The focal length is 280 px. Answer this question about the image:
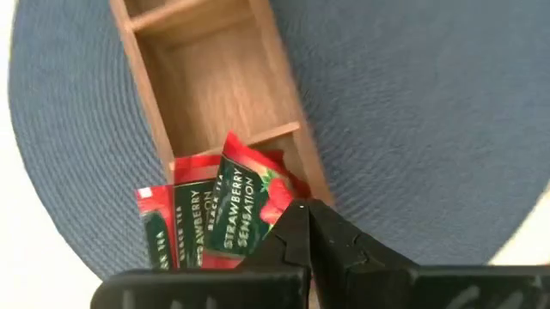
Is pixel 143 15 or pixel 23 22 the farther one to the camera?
pixel 23 22

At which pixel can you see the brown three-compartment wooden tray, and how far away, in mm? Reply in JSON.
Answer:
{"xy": [267, 86], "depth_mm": 173}

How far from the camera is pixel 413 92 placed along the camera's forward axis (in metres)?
0.17

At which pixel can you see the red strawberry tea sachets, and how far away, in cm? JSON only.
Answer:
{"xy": [218, 210], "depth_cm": 11.9}

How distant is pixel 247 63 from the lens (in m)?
0.17

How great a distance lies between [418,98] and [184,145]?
14.3 cm

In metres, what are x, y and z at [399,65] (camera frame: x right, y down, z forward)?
(0.075, -0.056, 0.169)

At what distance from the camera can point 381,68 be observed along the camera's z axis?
0.17m

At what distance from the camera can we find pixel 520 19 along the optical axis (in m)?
0.16

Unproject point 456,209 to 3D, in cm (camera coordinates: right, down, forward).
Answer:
(11.0, 3.2, 17.0)

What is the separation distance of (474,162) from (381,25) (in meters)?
0.10

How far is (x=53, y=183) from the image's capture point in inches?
8.08

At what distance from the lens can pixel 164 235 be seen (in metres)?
0.11

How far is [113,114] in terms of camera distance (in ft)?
0.64

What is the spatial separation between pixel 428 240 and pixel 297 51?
0.14 meters

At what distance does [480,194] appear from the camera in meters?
0.17

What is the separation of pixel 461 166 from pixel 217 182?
145 millimetres

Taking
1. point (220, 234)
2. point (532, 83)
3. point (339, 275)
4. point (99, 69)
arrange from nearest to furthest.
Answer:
point (339, 275) < point (220, 234) < point (532, 83) < point (99, 69)

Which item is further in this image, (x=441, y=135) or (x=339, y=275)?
(x=441, y=135)
